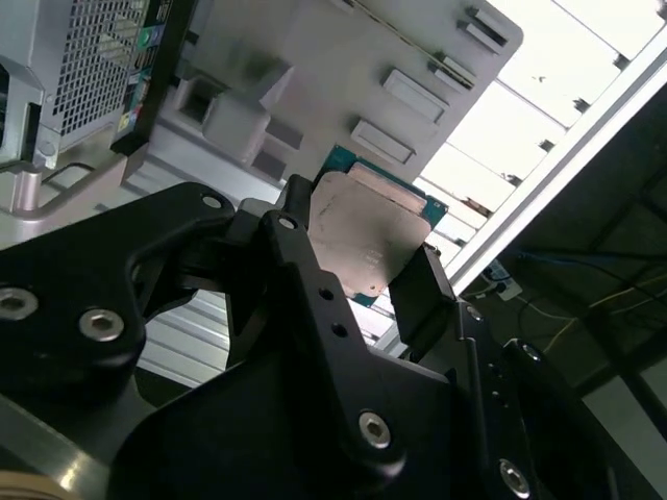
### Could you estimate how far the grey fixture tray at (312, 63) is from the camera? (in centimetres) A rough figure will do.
33 cm.

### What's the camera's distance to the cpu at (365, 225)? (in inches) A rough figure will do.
6 in.

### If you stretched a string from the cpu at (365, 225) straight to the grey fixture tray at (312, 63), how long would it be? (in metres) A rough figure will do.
0.24 m.

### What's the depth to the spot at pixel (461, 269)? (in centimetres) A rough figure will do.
44 cm.

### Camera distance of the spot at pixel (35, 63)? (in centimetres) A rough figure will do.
19 cm.

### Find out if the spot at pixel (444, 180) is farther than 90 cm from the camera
No.

